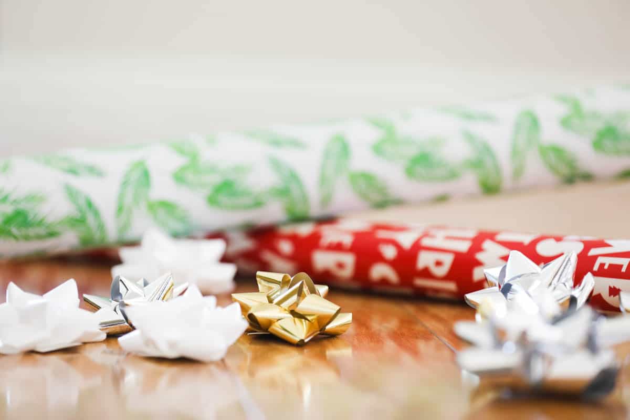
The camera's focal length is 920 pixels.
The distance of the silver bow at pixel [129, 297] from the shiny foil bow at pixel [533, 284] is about 159 millimetres.
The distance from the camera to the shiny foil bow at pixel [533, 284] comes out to 347 millimetres.
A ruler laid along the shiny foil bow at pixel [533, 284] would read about 49 millimetres.
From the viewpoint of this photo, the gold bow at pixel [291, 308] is 373 millimetres away.
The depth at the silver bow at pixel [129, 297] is 370 millimetres.
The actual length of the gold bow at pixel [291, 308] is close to 50 millimetres.
